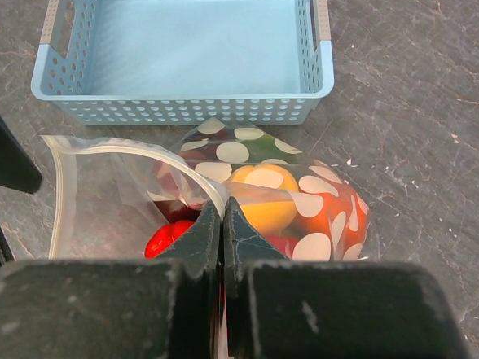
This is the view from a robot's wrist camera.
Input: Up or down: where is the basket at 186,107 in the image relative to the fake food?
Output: up
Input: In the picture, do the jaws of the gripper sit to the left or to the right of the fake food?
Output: left
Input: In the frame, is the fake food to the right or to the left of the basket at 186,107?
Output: right
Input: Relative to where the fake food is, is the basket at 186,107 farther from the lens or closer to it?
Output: farther
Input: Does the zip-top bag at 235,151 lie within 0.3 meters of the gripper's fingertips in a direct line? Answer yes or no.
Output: yes
